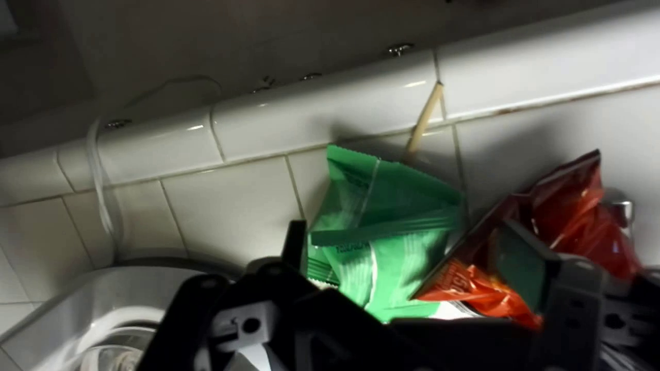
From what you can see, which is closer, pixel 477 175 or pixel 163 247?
pixel 477 175

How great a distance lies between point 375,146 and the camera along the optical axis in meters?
0.237

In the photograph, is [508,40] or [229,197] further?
[229,197]

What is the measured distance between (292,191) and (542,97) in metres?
0.163

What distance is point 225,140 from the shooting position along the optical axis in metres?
0.267

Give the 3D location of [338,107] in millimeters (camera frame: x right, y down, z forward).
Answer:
(3, -50, 235)

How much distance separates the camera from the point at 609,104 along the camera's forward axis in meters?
0.195

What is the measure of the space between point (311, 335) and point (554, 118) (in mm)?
182

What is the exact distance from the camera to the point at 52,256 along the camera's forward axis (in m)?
0.371

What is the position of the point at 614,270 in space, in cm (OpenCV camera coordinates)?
(13.5, 4.0, 18.2)

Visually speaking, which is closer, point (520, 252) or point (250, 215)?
point (520, 252)

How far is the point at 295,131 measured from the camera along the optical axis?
249 millimetres

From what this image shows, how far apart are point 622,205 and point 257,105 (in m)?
0.222

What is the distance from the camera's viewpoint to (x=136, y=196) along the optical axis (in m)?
0.310

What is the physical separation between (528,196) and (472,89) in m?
0.066

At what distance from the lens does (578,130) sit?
0.203 meters

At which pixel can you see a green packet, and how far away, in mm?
(386, 222), 219 mm

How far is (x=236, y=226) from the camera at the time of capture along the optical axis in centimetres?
29.1
